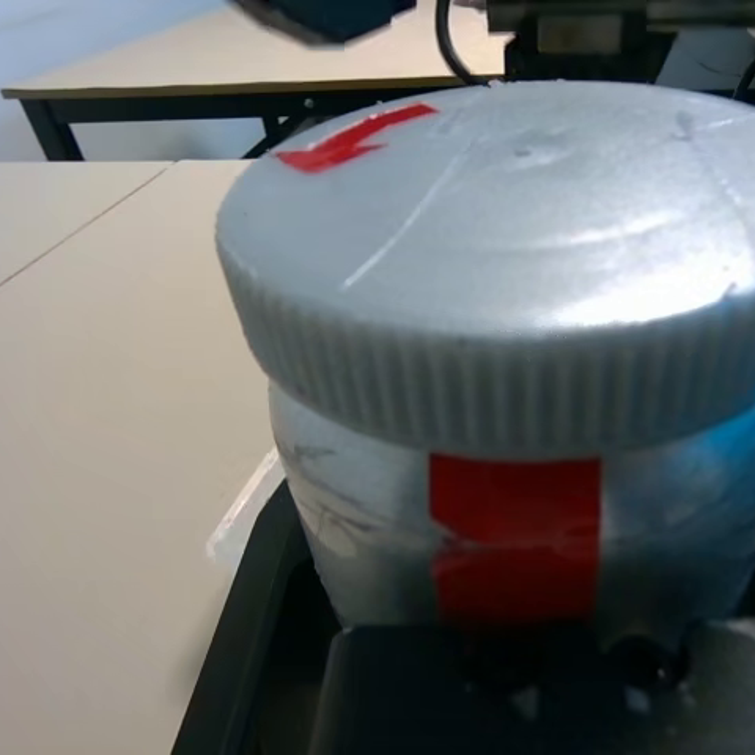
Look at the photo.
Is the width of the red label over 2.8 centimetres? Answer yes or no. No.
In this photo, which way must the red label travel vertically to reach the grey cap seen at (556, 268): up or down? Up.
